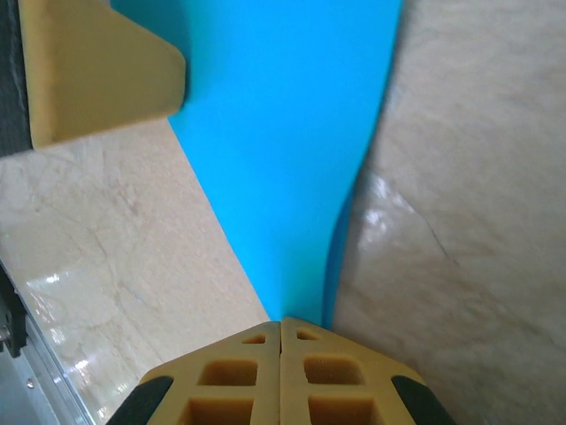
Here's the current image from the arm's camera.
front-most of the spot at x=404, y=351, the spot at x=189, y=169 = spot at x=404, y=351
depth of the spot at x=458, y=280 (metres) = 0.064
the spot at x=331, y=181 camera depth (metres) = 0.076
